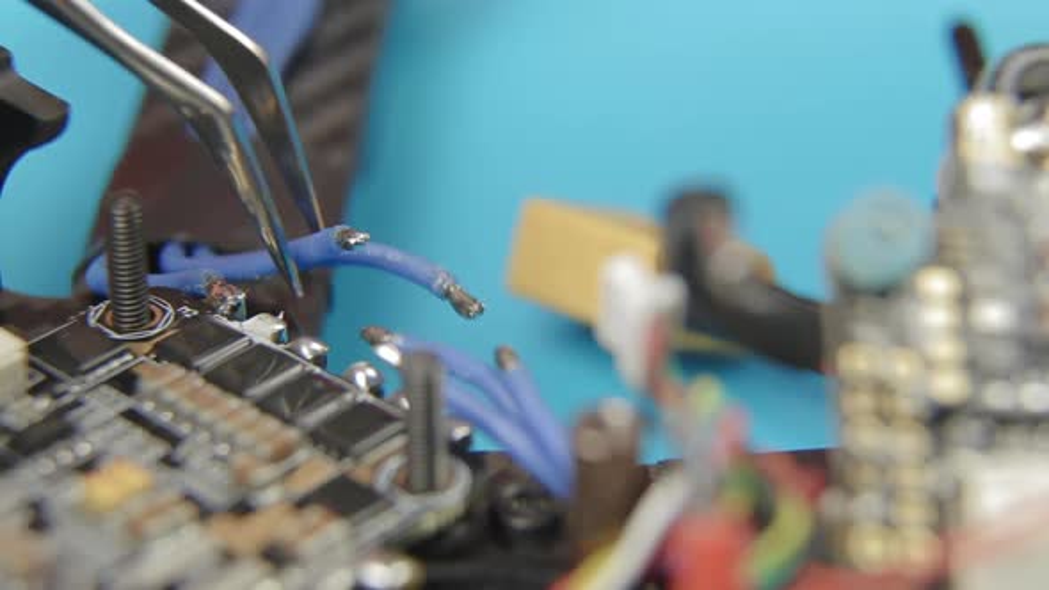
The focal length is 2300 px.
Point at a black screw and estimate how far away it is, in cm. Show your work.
Pixel: (127, 265)
Endpoints: (125, 192), (130, 331)
Size in the image = sqrt((130 - 125)^2 + (331 - 192)^2) = 139 px
True size: about 1.3 cm
Depth = focal length * true size / size in the image = 2300 * 1.3 / 139 = 21.5 cm
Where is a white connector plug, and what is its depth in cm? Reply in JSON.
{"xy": [635, 311], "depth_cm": 17.3}
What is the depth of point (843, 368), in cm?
17.7
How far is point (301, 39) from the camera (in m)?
0.318
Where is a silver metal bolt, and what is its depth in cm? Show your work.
Pixel: (425, 423)
Endpoints: (422, 352), (427, 493)
Size in the image = sqrt((427 - 422)^2 + (493 - 352)^2) = 141 px
True size: about 1.1 cm
Depth = focal length * true size / size in the image = 2300 * 1.1 / 141 = 17.9 cm
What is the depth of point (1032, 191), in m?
0.181
